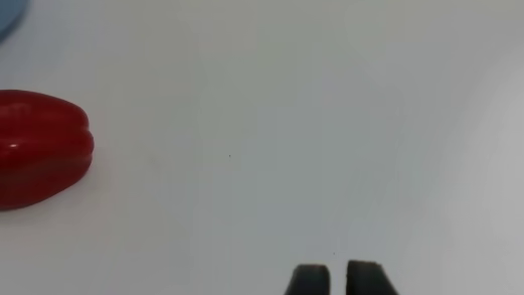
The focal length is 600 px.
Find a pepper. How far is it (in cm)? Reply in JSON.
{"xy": [45, 137], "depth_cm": 39.4}
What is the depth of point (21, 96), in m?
0.404
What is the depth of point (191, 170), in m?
0.448
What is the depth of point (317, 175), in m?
0.447
